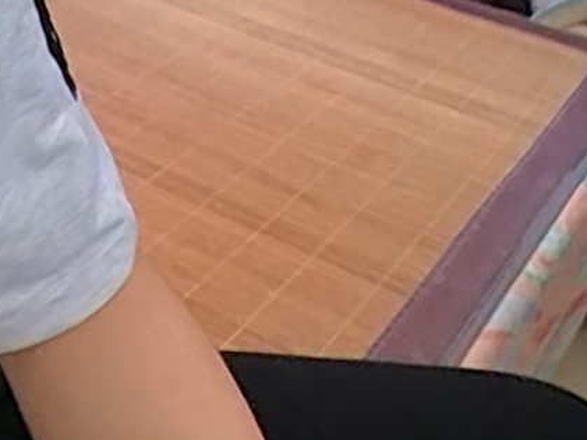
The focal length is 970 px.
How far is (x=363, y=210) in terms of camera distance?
775 mm

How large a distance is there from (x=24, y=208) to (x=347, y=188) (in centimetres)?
48.9

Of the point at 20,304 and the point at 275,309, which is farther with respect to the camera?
the point at 275,309

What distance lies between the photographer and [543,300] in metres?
0.72

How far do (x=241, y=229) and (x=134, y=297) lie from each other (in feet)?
1.22

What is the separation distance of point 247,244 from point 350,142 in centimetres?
16.5

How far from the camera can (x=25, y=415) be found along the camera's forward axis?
38.1 cm

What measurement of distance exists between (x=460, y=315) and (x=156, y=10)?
0.48 meters

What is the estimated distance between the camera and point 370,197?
2.593ft

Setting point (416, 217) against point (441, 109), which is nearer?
point (416, 217)

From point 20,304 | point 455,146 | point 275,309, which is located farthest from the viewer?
point 455,146

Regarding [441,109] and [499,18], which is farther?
[499,18]

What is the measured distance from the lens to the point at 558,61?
37.74 inches

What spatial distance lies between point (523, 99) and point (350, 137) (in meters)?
0.18

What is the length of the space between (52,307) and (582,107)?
0.67m

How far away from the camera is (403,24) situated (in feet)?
3.39

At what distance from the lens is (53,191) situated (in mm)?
332

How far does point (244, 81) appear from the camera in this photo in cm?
91.9

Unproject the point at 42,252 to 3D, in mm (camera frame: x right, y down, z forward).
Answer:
(-87, 11, 335)

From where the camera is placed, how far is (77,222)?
342mm

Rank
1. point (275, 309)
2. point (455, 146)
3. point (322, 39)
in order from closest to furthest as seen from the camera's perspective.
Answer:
point (275, 309), point (455, 146), point (322, 39)

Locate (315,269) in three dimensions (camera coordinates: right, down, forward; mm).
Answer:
(16, 36, 714)

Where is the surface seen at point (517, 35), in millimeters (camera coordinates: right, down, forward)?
(234, -192, 1006)
